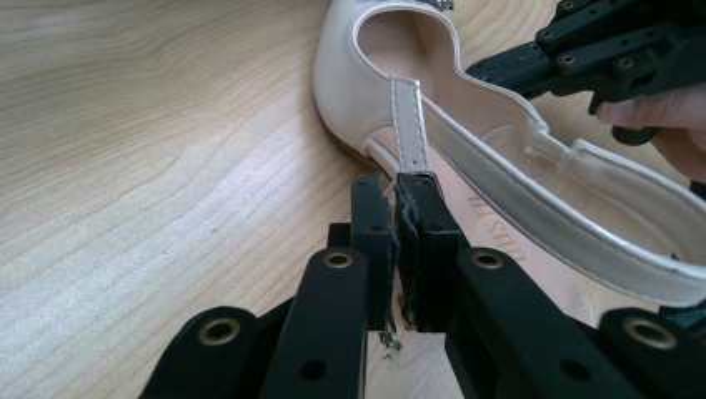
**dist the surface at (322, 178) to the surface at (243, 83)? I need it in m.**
About 0.061 m.

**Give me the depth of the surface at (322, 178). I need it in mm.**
About 176 mm.

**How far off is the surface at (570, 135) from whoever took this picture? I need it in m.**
About 0.279 m.

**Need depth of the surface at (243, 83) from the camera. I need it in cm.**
About 17.7 cm.

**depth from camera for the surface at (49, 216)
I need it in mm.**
About 126 mm.

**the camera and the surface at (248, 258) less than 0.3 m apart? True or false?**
True.

